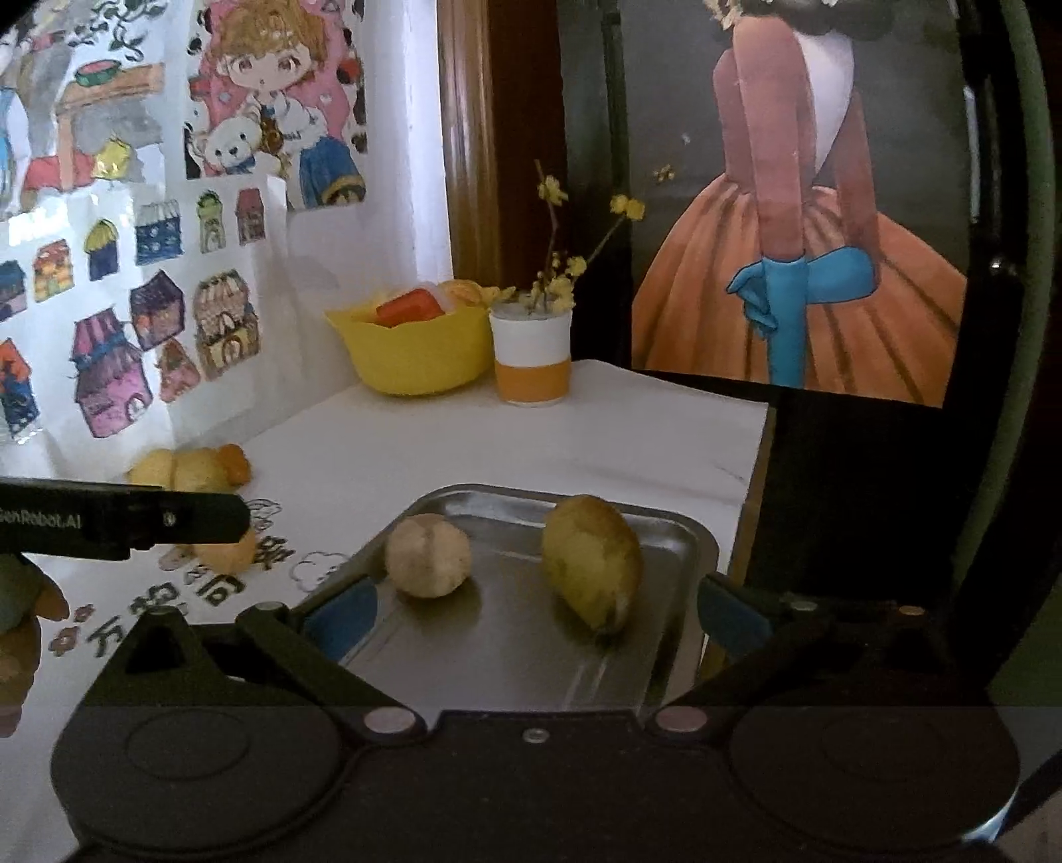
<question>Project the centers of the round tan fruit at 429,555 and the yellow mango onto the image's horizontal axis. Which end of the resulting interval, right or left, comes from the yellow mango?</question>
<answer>right</answer>
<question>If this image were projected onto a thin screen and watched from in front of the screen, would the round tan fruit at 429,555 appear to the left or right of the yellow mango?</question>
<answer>left</answer>
